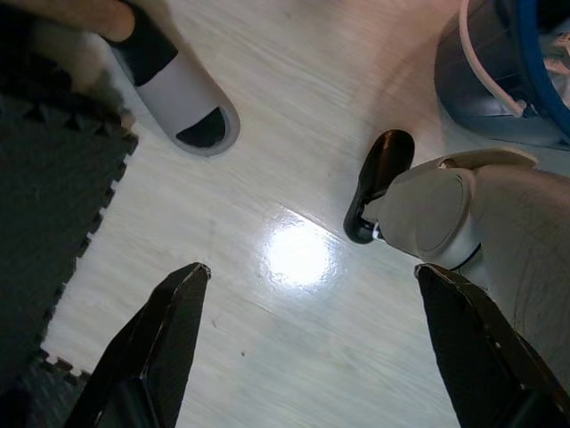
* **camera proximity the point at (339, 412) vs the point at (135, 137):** The point at (135, 137)
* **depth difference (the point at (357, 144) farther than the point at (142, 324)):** 50.0 cm
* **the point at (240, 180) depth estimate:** 59.8 cm
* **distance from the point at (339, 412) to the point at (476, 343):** 69.7 cm
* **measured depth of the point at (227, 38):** 54.8 cm
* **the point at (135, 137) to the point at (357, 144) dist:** 35.6 cm
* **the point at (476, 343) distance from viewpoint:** 7.9 cm
